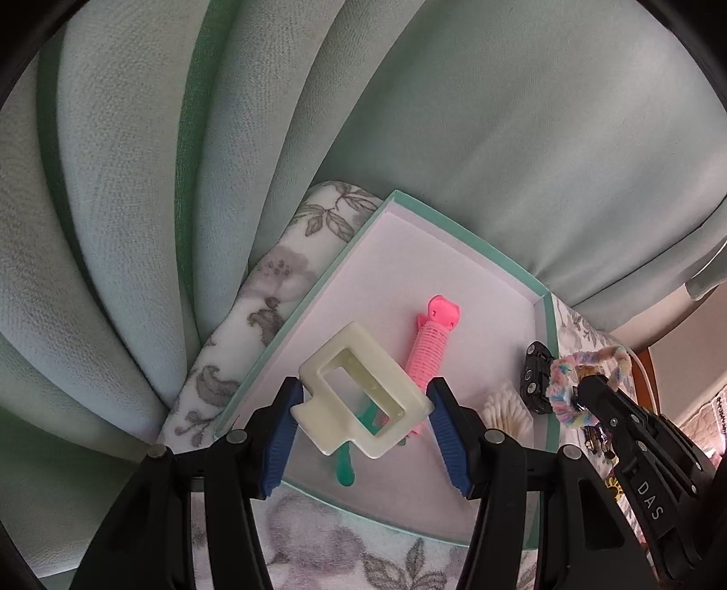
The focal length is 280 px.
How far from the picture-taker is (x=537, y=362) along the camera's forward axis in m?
0.219

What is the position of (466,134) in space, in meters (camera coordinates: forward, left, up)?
(0.220, -0.103, 0.174)

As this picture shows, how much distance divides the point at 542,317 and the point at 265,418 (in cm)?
31.9

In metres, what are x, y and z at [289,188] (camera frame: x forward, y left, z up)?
(0.181, 0.052, 0.088)

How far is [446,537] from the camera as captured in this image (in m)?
0.134

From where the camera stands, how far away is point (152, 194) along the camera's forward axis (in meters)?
0.065

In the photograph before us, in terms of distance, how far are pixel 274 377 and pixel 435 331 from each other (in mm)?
114

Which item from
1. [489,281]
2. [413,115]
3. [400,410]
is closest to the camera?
[400,410]

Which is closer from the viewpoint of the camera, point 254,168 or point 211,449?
point 211,449

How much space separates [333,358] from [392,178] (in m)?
0.246

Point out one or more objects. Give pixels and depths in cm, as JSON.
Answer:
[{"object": "teal-rimmed white tray", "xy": [459, 236], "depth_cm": 30.1}]

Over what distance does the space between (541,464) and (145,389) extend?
0.186 m

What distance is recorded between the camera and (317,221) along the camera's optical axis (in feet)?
0.862

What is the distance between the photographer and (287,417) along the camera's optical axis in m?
0.095

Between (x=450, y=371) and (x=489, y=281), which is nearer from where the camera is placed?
(x=450, y=371)

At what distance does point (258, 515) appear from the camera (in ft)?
0.381

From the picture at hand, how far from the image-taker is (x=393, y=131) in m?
0.242

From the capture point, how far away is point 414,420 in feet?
0.337
